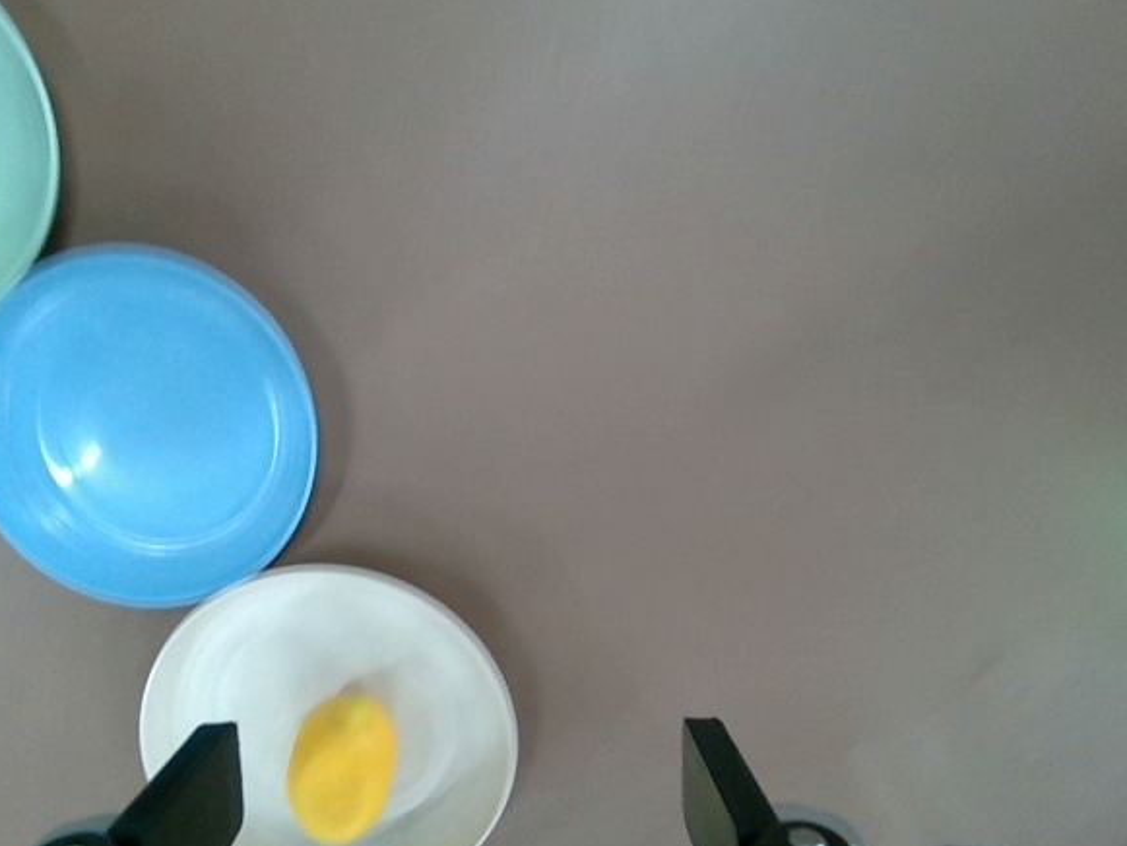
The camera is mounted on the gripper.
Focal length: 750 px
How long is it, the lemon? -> about 9 centimeters
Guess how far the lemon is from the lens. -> about 43 centimeters
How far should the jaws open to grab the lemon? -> about 6 centimeters
